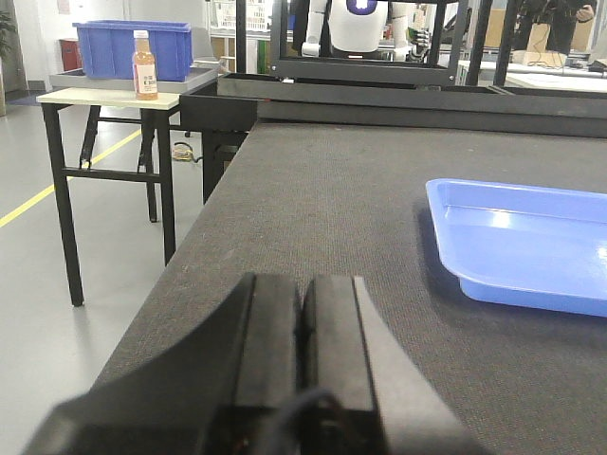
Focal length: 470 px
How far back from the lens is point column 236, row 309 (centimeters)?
9.7

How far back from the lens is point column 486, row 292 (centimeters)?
37.9

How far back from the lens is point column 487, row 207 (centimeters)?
57.0

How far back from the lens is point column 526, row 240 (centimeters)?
49.9

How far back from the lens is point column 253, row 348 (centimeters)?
8.4

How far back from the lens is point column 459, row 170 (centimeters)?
73.3

